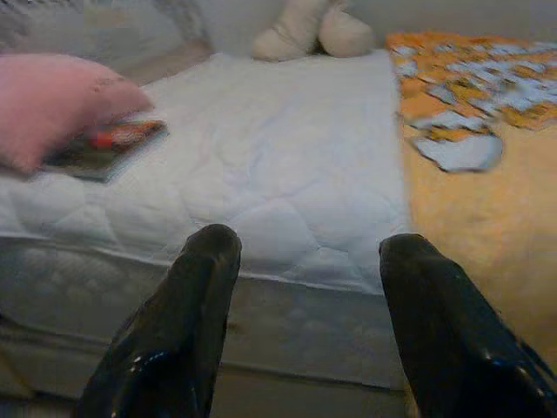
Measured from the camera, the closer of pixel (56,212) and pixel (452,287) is pixel (452,287).
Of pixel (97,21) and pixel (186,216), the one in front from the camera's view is pixel (186,216).
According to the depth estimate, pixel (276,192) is 50.7 centimetres from the camera.
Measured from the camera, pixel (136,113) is 83.8 centimetres away.
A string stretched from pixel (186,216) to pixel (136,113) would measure 46.1 centimetres.
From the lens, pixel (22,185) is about 57.6 centimetres away.
